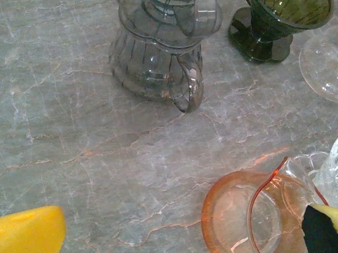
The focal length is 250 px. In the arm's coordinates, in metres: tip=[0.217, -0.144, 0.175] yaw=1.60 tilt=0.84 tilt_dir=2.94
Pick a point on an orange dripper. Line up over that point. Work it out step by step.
Orange dripper: at (231, 239)
Going straight down, the gripper lands at: (144, 219)
Error right in the picture ≈ 0.091 m
Error up in the picture ≈ -0.021 m
Picture right, in the arm's axes = (cos(yaw), sin(yaw)) = (cos(1.60), sin(1.60)) = (-0.029, 1.000)
Picture up, in the arm's axes = (-sin(yaw), cos(yaw)) = (-1.000, -0.029)
Move = error right · picture right + error up · picture up = 0.091 · (-0.029, 1.000) + (-0.021) · (-1.000, -0.029) = (0.018, 0.092) m
Target = tip + move = (0.217, -0.144) + (0.018, 0.092) = (0.235, -0.052) m
Distance to move = √(0.018² + 0.092²) = 0.094 m
Lined up before the move (within 0.02 m)? 0.094 ≥ 0.02, so no
